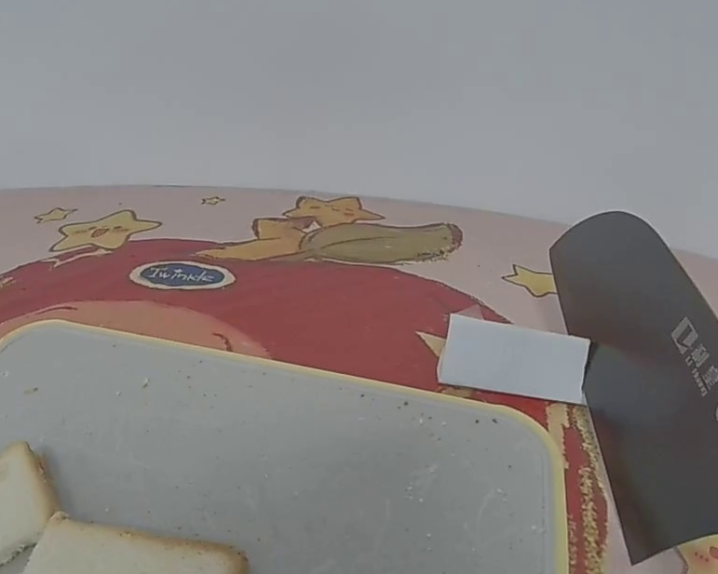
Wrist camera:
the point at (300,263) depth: 0.299 m
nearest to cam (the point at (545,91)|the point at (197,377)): The point at (197,377)
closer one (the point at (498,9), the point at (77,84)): The point at (498,9)
